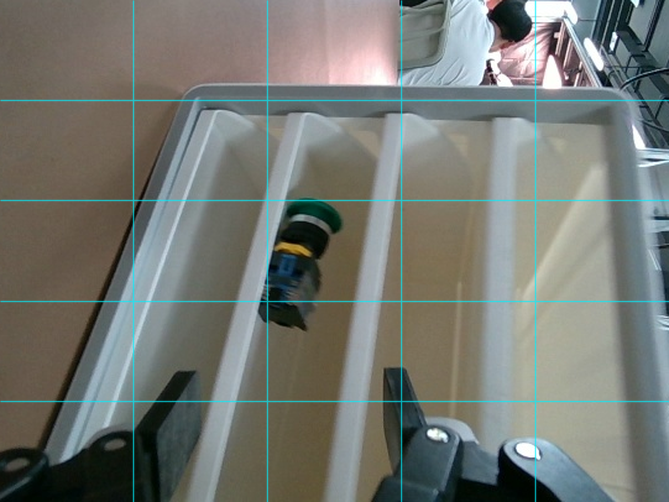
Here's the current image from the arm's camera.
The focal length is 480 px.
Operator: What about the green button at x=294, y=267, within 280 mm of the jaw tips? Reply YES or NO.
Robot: YES
